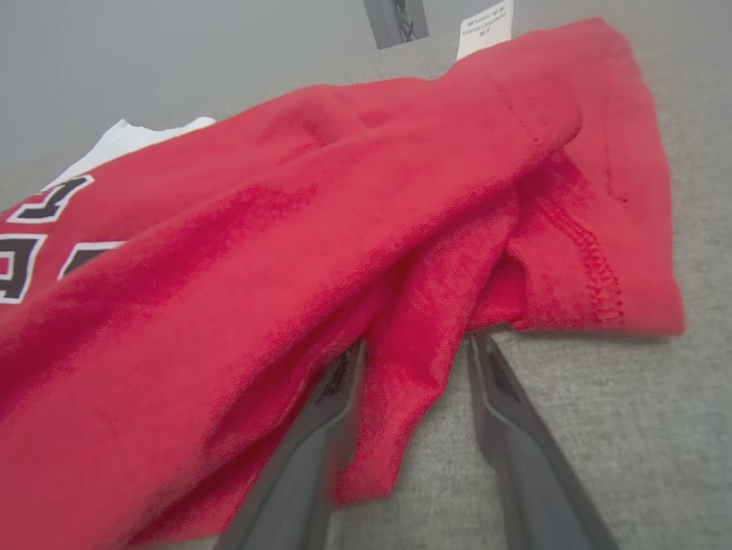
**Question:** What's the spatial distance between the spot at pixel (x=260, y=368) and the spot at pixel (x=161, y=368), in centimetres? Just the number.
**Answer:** 2.4

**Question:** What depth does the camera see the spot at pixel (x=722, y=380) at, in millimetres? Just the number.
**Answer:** 67

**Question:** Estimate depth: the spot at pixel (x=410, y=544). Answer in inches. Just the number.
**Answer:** 2.9

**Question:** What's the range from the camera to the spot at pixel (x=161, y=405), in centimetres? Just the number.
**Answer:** 8.8

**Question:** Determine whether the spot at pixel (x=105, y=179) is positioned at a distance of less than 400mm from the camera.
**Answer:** yes

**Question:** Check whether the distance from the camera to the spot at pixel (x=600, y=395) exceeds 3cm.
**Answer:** yes

